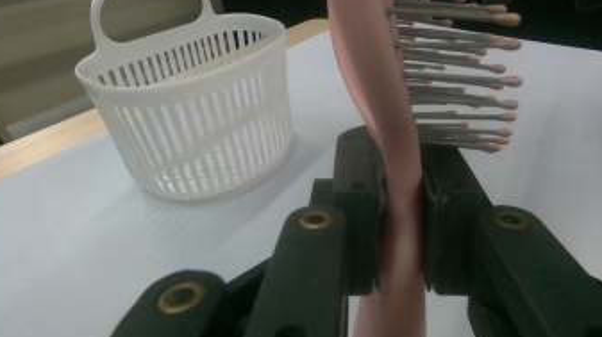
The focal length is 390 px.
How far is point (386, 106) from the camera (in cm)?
7.8
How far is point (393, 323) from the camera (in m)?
0.08
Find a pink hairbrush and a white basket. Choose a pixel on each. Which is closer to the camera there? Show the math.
Pink hairbrush: pixel (393, 50), depth ≈ 7.5 cm
White basket: pixel (186, 86), depth ≈ 21.5 cm
Compare the depths: 7.5 < 21.5
Closer to the camera: pink hairbrush
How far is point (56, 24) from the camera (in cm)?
121.3
